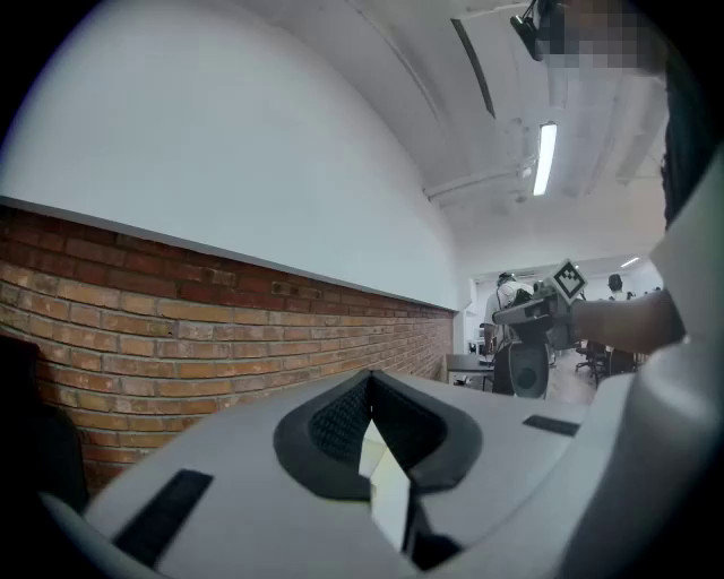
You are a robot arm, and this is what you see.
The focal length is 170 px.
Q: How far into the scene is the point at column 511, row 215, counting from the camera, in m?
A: ~2.608 m.
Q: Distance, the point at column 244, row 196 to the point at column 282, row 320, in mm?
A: ~449 mm.
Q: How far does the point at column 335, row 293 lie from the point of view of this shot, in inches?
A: ~33.3 in.
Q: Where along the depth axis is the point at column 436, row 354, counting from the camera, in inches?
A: ~81.2 in.
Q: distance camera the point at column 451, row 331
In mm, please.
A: ~2906 mm.
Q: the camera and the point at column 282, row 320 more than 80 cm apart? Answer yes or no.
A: No.
